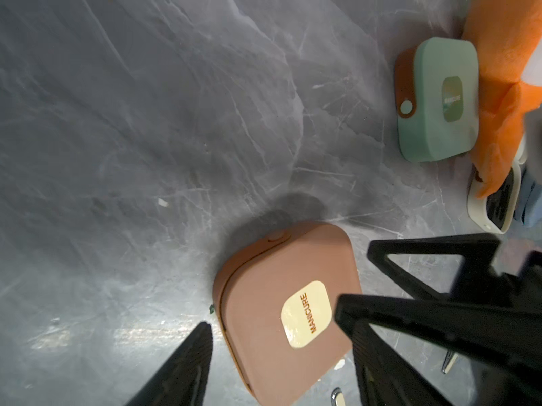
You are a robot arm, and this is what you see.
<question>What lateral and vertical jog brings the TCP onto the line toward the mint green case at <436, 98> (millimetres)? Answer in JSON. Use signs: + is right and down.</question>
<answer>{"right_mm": 143, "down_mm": -75}</answer>
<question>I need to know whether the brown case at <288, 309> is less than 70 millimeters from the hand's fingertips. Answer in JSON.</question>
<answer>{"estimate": true}</answer>
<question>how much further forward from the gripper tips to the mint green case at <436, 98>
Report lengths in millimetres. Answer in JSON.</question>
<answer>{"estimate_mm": 174}</answer>
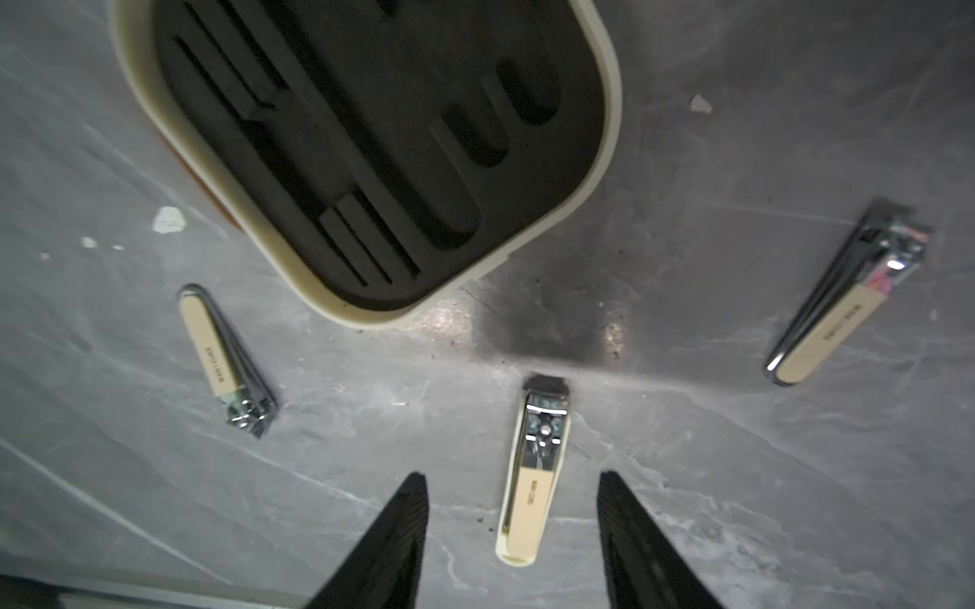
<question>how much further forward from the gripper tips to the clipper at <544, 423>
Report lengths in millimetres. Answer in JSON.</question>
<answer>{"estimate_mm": 29}</answer>
